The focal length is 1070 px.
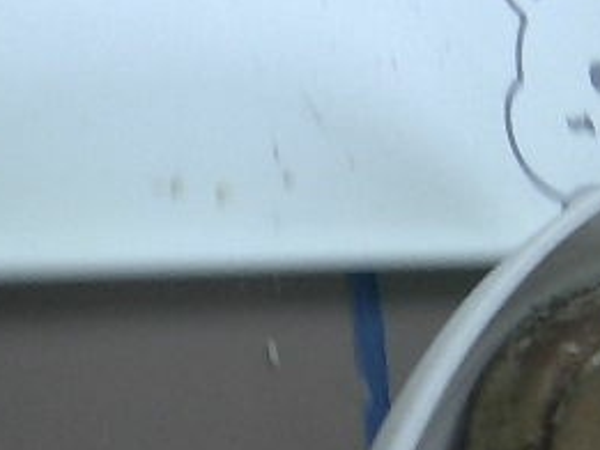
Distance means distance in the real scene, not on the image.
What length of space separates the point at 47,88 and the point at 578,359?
0.156m

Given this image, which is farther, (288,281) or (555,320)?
(288,281)

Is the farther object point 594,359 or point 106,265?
point 106,265

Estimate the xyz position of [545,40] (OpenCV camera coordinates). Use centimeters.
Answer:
(7.6, -5.7, 33.7)

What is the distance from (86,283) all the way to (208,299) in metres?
0.032

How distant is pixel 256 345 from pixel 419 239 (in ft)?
0.190

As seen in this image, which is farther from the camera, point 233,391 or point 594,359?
point 233,391

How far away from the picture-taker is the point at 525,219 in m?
0.320

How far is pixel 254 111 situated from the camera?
0.289m

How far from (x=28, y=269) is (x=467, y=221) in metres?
0.127

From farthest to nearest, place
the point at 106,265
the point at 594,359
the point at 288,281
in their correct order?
1. the point at 288,281
2. the point at 106,265
3. the point at 594,359

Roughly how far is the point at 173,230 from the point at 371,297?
0.060 metres

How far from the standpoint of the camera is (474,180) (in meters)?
0.315

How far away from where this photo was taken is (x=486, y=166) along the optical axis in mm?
317

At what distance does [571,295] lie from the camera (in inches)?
7.41

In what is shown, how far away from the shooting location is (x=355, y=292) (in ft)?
0.968

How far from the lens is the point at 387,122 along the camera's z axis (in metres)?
0.305

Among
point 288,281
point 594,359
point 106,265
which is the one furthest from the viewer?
point 288,281

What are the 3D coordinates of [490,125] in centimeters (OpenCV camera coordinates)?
(5.6, -3.0, 32.1)

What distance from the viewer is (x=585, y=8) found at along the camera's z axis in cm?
34.7

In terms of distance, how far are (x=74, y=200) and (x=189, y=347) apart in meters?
0.047

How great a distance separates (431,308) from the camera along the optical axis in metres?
0.304

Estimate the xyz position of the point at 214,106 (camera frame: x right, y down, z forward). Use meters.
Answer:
(-0.023, -0.032, 0.284)
